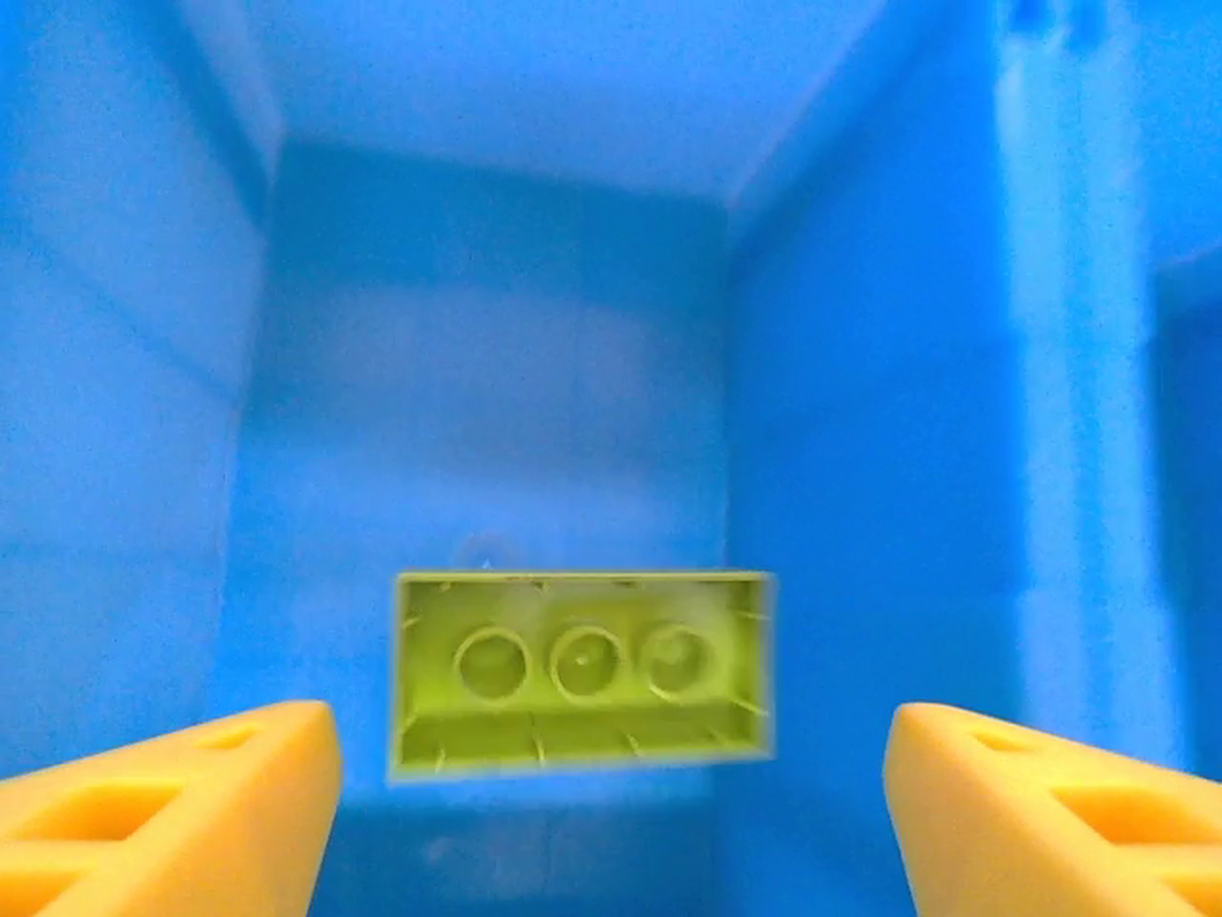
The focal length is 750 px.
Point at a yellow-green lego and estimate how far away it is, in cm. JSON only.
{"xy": [520, 669], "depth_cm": 17.0}
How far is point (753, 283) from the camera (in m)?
0.199
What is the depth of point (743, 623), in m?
0.184
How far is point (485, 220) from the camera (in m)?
0.204
